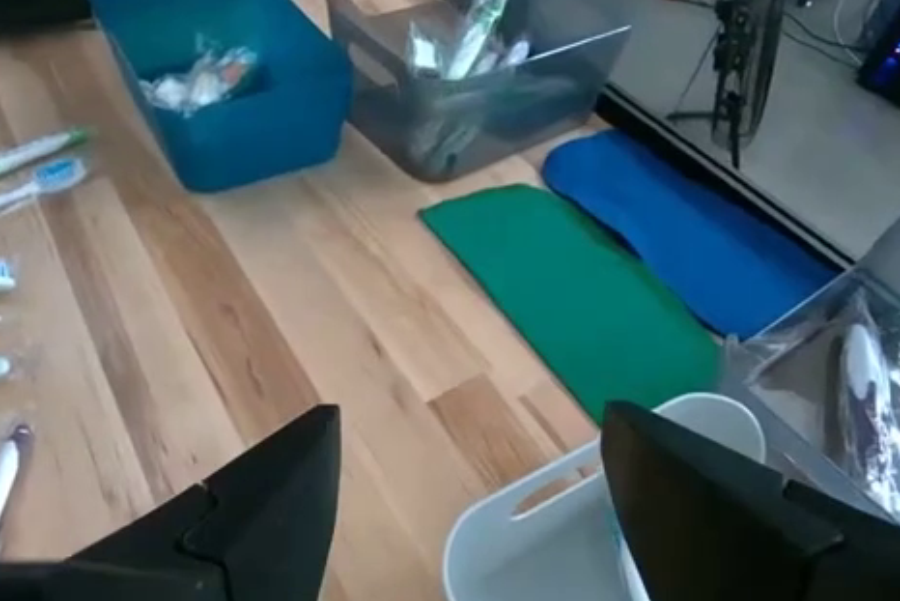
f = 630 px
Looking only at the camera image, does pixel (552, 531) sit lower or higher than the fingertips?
In the camera image, pixel (552, 531) appears lower than the fingertips.
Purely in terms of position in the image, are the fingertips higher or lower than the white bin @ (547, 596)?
The fingertips are higher in the image.
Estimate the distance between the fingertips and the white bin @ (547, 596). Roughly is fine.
I estimate 18 cm.
